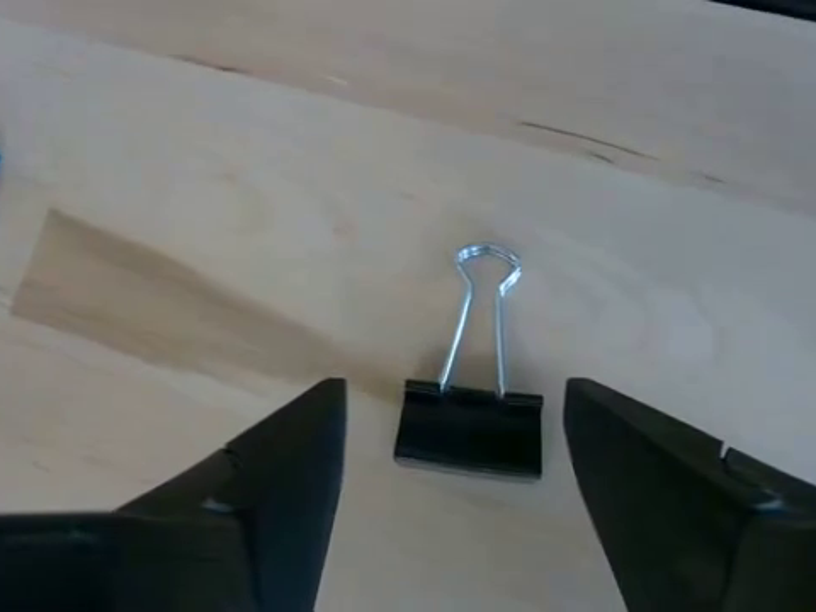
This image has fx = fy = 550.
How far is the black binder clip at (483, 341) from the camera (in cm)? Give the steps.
True size ≈ 5.6 cm
Opposite edges: (467, 469), (496, 244)
Apparent size = √((496 − 467)² + (469 − 244)²) = 227 px
Depth = focal length × true size ÷ apparent size = 550 × 5.6 ÷ 227 = 13.6 cm
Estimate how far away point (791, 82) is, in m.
0.141
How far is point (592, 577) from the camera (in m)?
0.127
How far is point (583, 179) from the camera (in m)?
0.142
